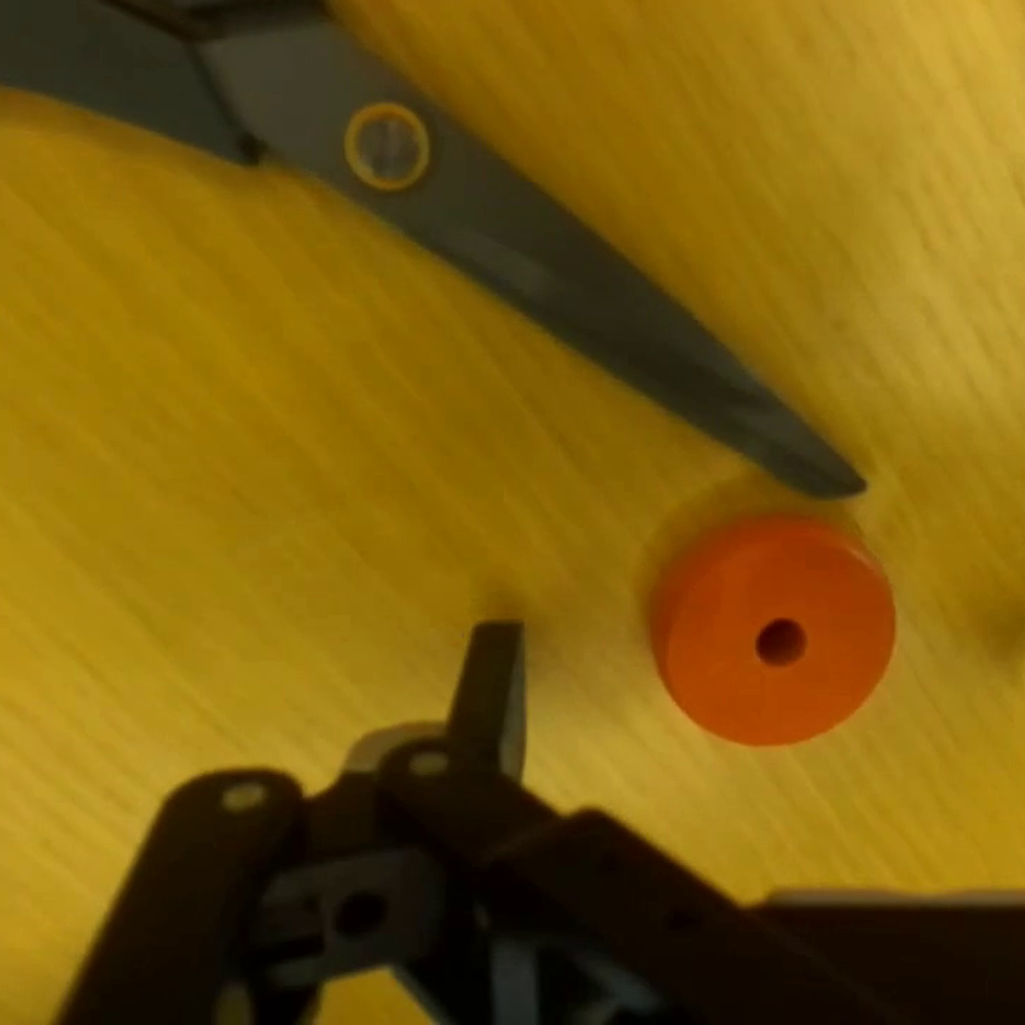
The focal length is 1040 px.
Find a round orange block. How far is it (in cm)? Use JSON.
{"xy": [775, 624], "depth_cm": 16.3}
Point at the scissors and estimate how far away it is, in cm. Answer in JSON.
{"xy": [237, 76], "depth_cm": 12.4}
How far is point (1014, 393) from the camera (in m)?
0.156
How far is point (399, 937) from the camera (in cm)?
11.6
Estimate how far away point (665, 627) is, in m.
0.161
